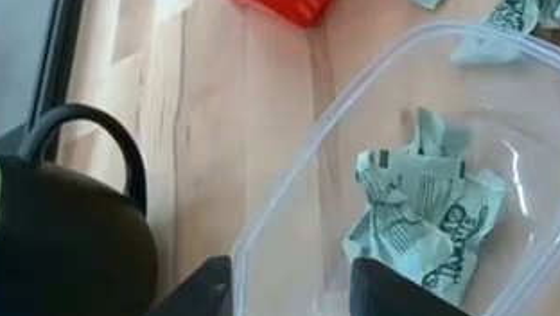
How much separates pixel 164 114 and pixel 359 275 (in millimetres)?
295

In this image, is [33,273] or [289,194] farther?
[289,194]

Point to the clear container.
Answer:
[433,212]

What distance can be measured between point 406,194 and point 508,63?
7.3 centimetres

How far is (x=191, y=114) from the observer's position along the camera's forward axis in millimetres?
359

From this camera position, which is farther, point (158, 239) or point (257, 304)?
point (158, 239)

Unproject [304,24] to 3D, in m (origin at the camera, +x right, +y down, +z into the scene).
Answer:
(0.012, -0.072, 0.319)

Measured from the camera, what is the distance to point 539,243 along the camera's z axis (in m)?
0.212

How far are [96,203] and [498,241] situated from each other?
185 mm

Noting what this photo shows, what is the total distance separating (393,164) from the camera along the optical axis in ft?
0.758

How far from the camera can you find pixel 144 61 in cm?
41.2

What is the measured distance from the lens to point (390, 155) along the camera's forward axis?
0.762 ft

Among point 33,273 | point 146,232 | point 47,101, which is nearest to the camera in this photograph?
point 33,273

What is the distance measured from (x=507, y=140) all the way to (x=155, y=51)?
0.258 m

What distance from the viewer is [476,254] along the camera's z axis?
0.710 feet

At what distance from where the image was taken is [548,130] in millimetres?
228

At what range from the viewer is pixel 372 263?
104mm

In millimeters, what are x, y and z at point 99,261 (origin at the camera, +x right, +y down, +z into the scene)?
(-86, 49, 270)
